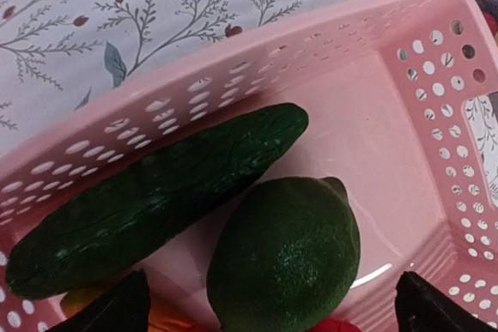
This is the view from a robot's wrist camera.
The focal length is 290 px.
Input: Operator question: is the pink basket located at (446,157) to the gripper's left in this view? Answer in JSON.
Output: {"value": false}
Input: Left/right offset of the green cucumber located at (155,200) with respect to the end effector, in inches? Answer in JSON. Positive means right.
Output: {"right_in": -1.9}
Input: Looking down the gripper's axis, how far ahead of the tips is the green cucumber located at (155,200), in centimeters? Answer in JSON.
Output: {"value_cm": 2.8}
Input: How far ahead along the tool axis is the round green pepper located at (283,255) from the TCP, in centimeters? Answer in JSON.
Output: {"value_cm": 1.2}
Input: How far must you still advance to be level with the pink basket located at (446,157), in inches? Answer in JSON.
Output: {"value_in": 3.7}
